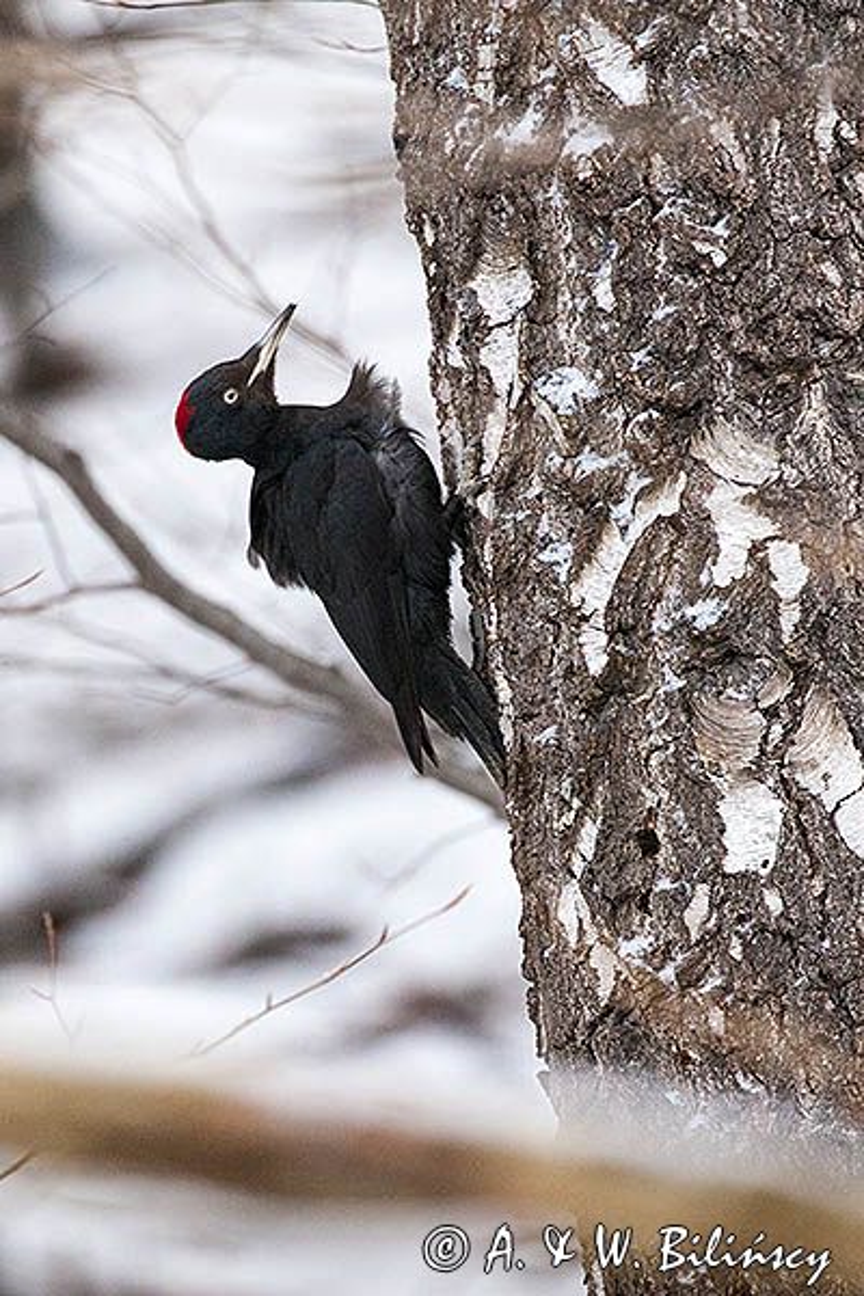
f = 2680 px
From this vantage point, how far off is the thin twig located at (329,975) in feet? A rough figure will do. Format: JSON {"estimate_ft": 6}
